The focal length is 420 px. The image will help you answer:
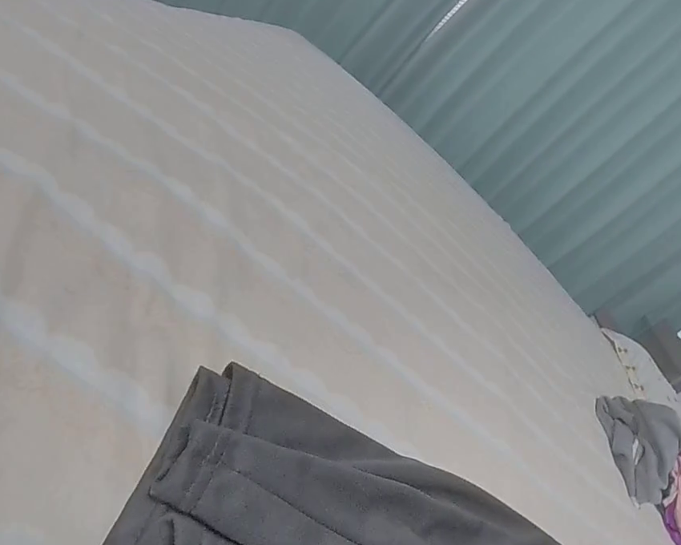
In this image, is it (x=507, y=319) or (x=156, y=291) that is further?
(x=507, y=319)

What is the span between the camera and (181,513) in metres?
0.136

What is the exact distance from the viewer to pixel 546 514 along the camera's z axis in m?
0.320

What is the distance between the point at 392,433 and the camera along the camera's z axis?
262 millimetres

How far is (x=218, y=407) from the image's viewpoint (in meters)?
0.182

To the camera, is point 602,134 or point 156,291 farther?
point 602,134

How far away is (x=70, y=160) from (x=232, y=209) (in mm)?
121

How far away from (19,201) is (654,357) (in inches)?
82.99

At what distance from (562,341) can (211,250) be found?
787 mm

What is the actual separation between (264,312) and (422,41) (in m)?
1.525

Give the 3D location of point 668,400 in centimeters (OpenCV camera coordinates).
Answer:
(104.9, 34.1, 107.0)

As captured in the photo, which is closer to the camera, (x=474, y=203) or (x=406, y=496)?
(x=406, y=496)

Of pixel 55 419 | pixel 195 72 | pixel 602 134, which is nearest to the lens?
pixel 55 419

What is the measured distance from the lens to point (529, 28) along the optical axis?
135.9cm

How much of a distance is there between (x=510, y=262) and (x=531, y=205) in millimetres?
839

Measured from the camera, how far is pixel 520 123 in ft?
4.940

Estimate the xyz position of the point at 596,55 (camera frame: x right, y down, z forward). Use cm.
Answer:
(89.1, -81.8, 133.0)

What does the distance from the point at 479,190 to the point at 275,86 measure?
1.192 m

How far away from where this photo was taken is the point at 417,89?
154.1 cm

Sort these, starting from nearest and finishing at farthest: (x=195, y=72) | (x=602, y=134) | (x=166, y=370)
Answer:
1. (x=166, y=370)
2. (x=195, y=72)
3. (x=602, y=134)

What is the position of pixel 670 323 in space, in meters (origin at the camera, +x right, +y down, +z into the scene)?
(1.585, 0.154, 1.694)

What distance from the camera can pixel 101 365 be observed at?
0.545 ft

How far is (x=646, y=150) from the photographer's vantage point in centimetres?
141.1
